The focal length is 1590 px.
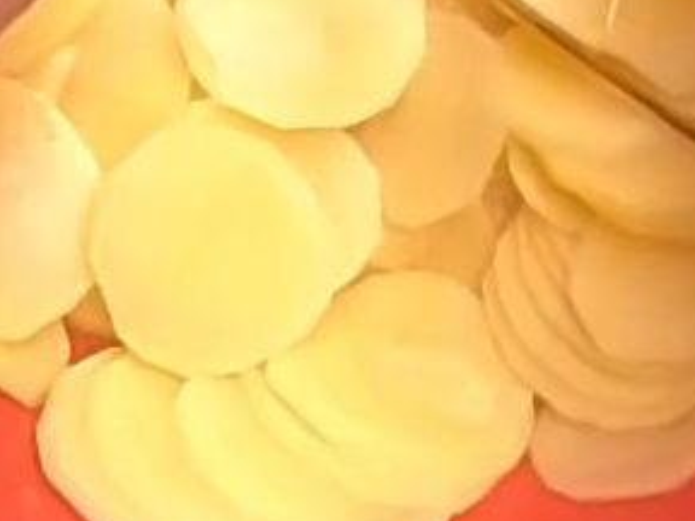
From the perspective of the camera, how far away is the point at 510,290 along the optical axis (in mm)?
391

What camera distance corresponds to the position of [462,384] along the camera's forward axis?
0.380m

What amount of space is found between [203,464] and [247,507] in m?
0.014

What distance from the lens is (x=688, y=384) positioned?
36.7cm

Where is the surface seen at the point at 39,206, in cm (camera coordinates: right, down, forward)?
(-7.2, -1.3, 36.8)

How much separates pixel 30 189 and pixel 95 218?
1.7 centimetres

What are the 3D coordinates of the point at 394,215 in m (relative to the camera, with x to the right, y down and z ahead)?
(0.011, -0.011, 0.391)

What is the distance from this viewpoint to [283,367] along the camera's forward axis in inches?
15.00

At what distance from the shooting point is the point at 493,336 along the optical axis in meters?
0.391

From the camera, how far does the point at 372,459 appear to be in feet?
1.198

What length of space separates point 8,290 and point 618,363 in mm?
141

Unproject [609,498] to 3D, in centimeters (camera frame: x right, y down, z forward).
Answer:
(5.8, 5.3, 36.0)

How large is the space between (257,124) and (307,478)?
8.3cm

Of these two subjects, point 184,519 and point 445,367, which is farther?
point 445,367

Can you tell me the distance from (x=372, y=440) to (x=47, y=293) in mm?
82

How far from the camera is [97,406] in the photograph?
14.37 inches

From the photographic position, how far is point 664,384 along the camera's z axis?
14.50 inches

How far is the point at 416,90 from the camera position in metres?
0.383

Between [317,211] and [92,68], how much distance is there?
0.064 m
